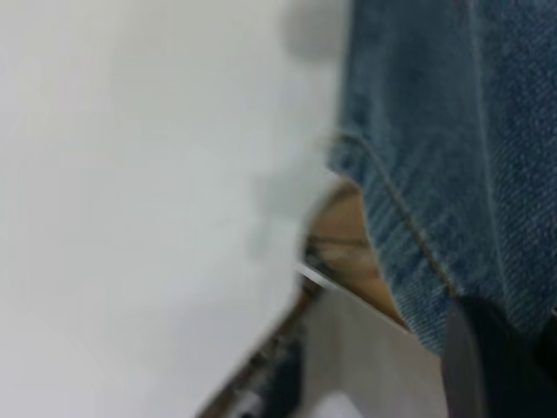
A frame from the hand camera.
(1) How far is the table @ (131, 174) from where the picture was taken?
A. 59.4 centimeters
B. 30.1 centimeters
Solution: B
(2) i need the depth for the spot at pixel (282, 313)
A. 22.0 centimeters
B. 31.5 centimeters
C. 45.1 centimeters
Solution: B
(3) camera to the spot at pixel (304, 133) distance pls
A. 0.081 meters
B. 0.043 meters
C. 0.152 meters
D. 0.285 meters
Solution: D
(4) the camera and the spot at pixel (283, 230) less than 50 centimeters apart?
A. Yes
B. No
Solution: A
